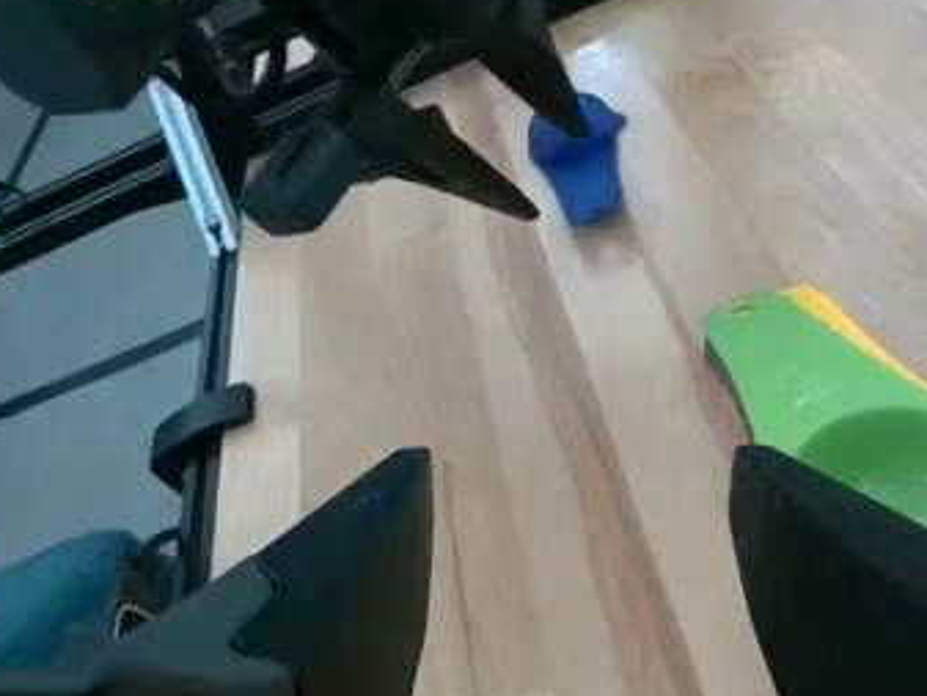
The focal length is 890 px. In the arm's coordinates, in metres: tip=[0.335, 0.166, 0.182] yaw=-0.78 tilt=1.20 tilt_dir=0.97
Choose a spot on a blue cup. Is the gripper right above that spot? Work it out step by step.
Blue cup: pixel (579, 160)
Where the gripper would land: below the picture
Error right in the picture ≈ -0.044 m
Error up in the picture ≈ 0.353 m
Picture right, in the arm's axes = (cos(yaw), sin(yaw)) = (cos(-0.78), sin(-0.78)) = (0.711, -0.703)
Picture up, in the arm's axes = (-sin(yaw), cos(yaw)) = (0.703, 0.711)
Move = error right · picture right + error up · picture up = -0.044 · (0.711, -0.703) + 0.353 · (0.703, 0.711) = (0.217, 0.282) m
Goal = tip + move = (0.335, 0.166) + (0.217, 0.282) = (0.552, 0.448) m
Distance to move = √(0.217² + 0.282²) = 0.356 m
Lined up (within 0.02 m)? 0.356 ≥ 0.02, so no
